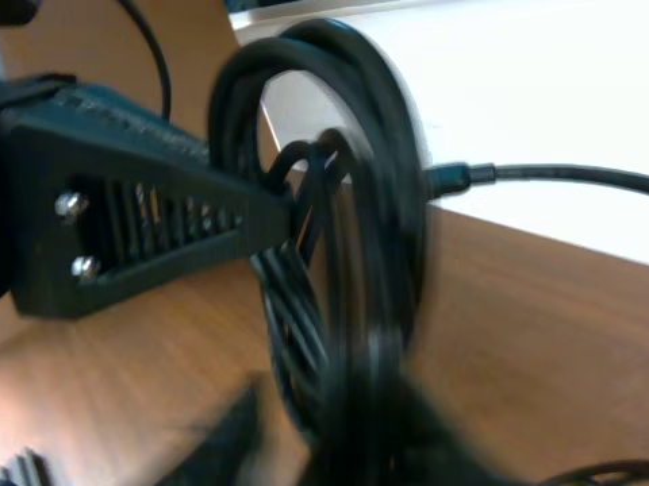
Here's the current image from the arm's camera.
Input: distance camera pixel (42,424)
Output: It's about 0.666 m away.
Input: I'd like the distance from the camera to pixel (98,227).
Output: Roughly 0.134 m from the viewpoint.
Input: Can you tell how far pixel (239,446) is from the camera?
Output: Approximately 0.063 m.
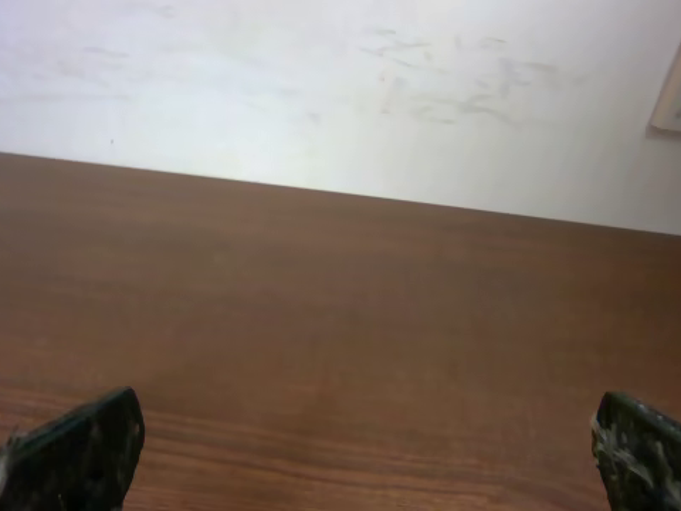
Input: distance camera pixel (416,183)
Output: It's about 0.607 m away.
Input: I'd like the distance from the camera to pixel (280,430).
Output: Roughly 0.293 m from the viewpoint.
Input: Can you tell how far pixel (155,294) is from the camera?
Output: Approximately 0.402 m.
